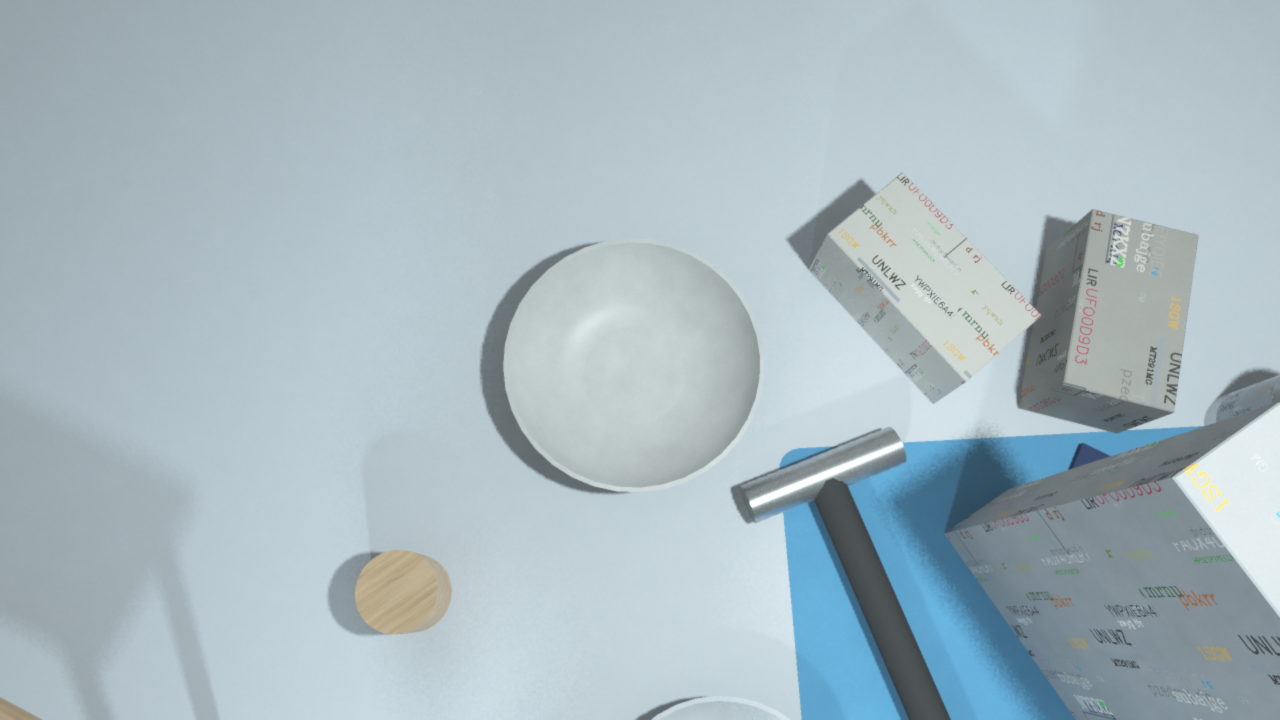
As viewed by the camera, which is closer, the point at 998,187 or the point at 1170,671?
the point at 1170,671

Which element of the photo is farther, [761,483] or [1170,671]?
[761,483]

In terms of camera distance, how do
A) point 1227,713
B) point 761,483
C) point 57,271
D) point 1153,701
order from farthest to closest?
point 57,271 > point 761,483 > point 1153,701 > point 1227,713

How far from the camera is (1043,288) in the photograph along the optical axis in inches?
28.19

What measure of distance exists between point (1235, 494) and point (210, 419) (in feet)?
2.01

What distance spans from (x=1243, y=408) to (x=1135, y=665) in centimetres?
23.0

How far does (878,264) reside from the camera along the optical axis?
0.65 m

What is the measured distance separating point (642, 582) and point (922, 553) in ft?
0.62

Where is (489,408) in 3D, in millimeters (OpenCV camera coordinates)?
(-105, 34, 703)

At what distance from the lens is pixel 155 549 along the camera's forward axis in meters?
0.68

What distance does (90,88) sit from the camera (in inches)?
29.91

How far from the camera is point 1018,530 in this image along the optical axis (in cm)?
56.3

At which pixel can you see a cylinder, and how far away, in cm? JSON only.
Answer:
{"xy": [402, 592], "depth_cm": 62.3}

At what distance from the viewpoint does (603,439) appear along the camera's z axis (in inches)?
27.19

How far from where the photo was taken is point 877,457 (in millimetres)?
669

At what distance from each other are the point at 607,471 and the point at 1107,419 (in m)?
0.34

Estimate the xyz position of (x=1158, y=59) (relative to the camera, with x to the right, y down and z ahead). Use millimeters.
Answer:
(397, -230, 771)

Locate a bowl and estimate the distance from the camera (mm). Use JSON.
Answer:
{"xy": [634, 365], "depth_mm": 706}

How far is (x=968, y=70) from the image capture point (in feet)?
2.52
